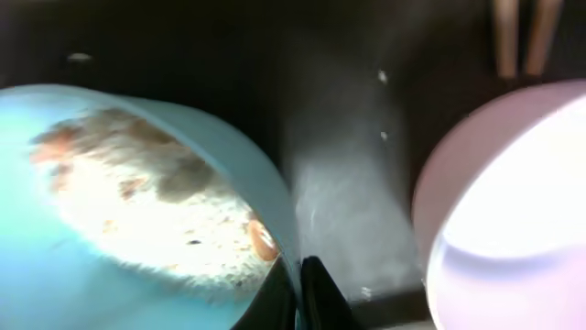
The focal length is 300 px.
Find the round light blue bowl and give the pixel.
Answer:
[234,160]

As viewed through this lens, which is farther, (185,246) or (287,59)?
(185,246)

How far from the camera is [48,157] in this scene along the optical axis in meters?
0.11

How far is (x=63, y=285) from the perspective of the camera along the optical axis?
12.0 cm

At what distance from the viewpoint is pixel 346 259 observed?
145 millimetres

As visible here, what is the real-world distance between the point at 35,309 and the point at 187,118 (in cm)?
9.6

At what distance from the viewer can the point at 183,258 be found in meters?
0.13

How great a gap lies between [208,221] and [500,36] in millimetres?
132

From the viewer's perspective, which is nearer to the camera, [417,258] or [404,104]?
[404,104]

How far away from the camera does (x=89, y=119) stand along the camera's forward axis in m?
0.10

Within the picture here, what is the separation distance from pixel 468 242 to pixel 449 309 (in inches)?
1.25

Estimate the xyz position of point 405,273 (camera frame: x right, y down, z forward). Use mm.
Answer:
(55, 54, 149)

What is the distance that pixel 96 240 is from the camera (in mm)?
128

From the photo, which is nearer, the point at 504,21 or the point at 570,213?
the point at 504,21

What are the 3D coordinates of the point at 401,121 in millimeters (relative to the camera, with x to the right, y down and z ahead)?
(42, -18, 119)

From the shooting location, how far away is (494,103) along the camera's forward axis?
113 mm

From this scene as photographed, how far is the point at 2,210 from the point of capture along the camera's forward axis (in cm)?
10.7

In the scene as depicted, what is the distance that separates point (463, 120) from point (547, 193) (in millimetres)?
50
